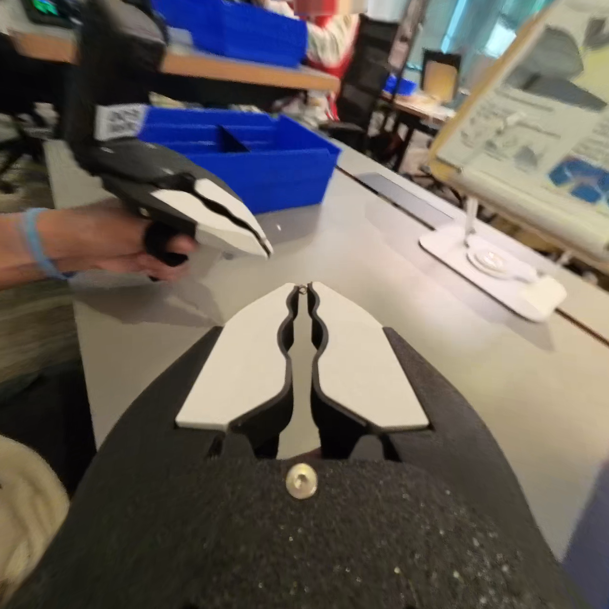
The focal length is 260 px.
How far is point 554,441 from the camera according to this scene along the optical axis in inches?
9.96

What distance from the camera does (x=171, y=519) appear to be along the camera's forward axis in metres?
0.04

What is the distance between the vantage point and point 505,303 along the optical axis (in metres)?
0.39

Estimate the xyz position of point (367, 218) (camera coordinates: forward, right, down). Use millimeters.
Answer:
(514, 126, -173)

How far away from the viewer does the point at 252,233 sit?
0.21m

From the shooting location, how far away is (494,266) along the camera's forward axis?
1.455 ft

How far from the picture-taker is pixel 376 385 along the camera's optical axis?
7.3cm

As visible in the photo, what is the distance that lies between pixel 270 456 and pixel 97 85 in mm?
285

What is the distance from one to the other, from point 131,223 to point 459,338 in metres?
0.38

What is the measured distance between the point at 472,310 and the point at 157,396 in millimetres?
416

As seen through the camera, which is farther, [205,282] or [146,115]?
[146,115]

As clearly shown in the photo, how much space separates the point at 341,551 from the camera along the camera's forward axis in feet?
0.14

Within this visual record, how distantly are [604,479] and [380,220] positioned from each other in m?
0.45

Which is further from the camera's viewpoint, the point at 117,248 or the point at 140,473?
the point at 117,248

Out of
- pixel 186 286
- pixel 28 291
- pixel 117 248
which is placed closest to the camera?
pixel 117 248

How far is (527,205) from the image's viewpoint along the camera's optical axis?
12.39 inches

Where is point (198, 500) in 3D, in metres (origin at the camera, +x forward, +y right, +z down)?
(0.047, -0.019, 0.036)
